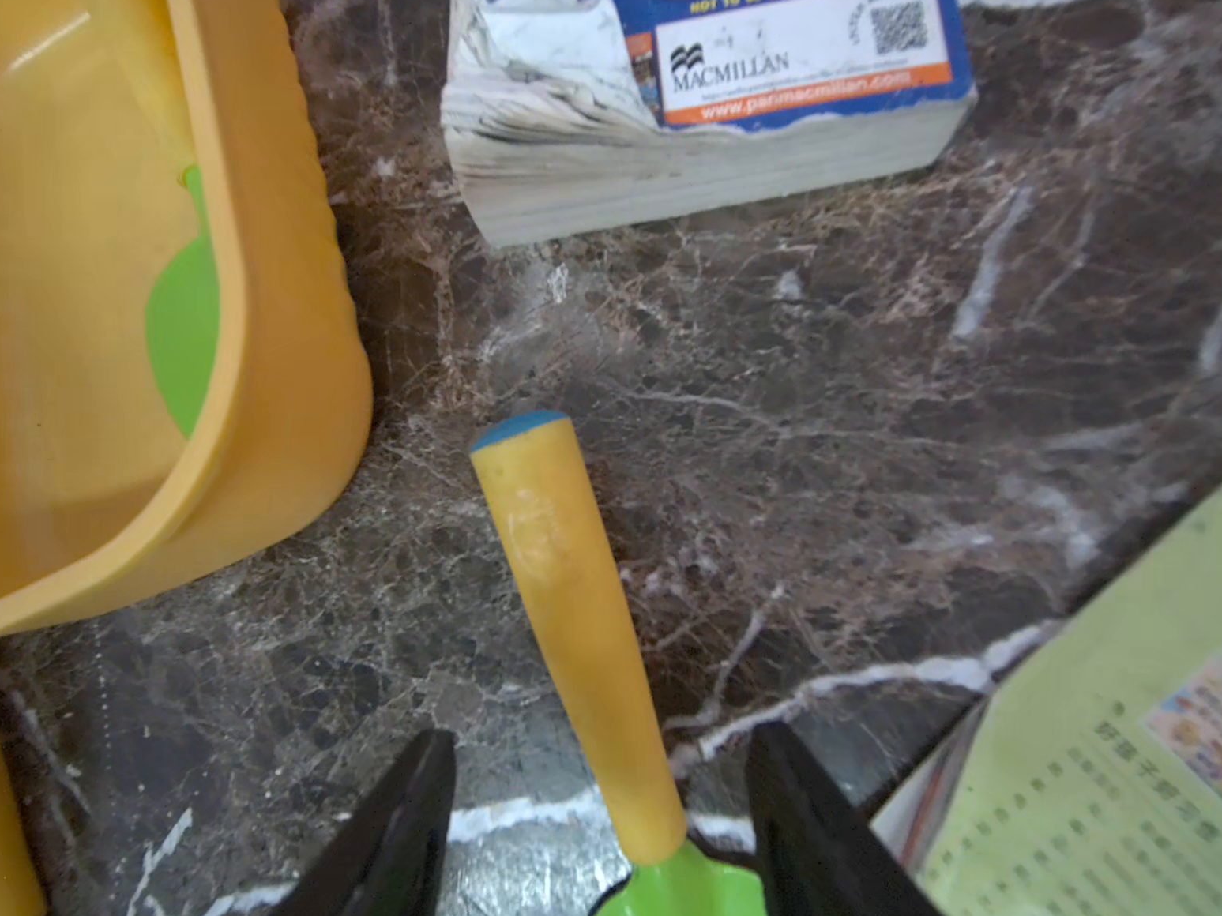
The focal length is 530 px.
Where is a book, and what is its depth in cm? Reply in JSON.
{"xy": [631, 103], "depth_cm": 12.7}
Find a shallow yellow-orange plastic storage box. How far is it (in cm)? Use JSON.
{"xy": [31, 498], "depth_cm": 18.6}
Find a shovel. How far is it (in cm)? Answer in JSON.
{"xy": [684, 893], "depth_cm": 13.0}
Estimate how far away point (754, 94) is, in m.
0.13
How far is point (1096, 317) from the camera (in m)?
0.13
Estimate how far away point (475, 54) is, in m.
0.14
